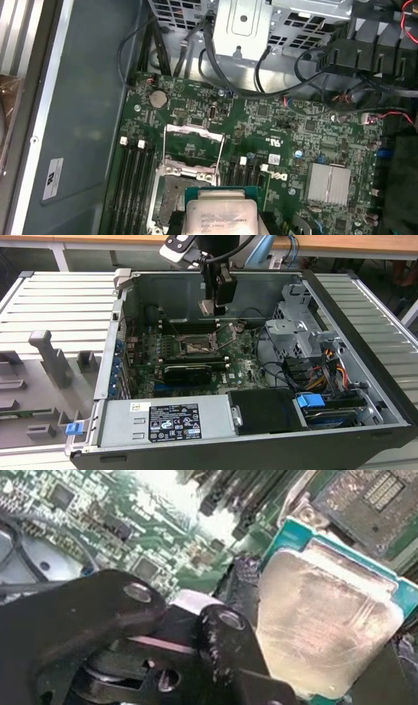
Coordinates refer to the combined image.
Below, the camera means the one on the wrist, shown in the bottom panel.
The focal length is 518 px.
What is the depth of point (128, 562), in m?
0.300
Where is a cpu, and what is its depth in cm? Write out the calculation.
Position in the image: (317, 606)
Opposite edges: (258, 582), (376, 651)
Span in pixels = √((376 − 258)² + (651 − 582)²) = 137 px
True span ≈ 4.0 cm
Depth = focal length × true span / span in pixels = 518 × 4.0 / 137 = 15.1 cm
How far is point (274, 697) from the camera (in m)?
0.090
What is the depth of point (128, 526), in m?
0.287
